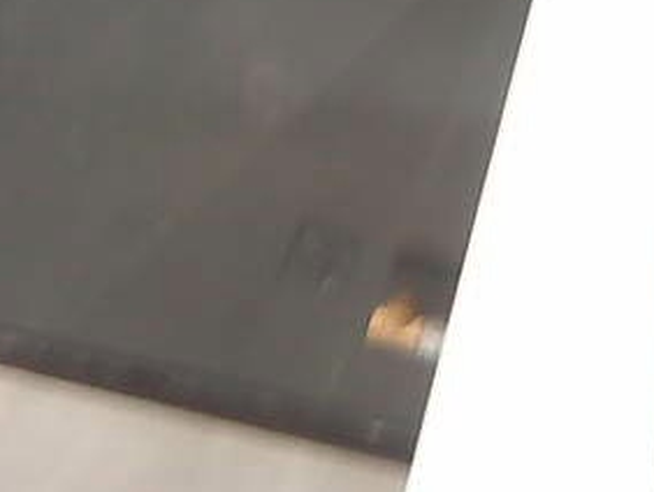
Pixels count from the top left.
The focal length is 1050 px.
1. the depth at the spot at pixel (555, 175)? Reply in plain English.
Approximately 44.3 centimeters.
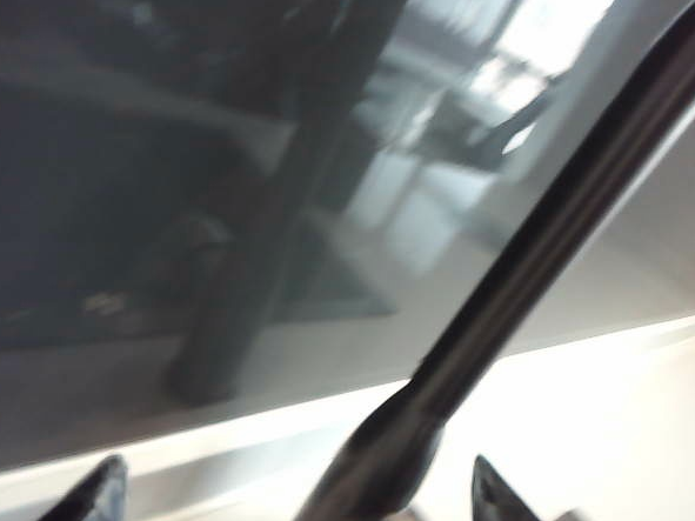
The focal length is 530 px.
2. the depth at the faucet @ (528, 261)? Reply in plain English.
Approximately 18.8 centimeters.
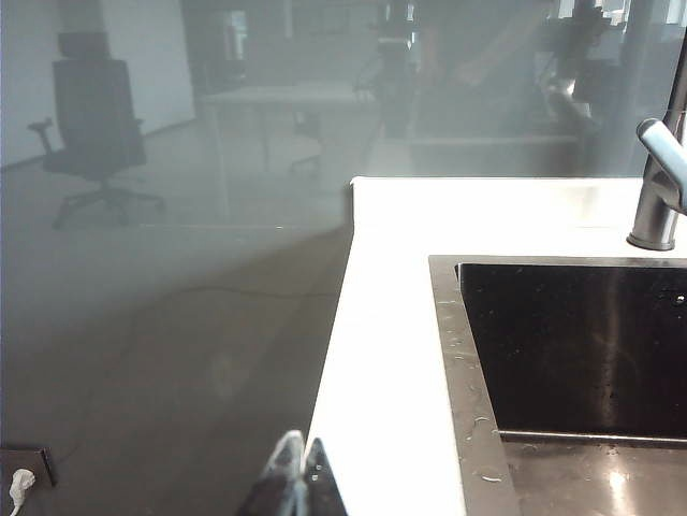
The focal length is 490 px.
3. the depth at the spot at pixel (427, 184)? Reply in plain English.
Approximately 60.4 centimeters.
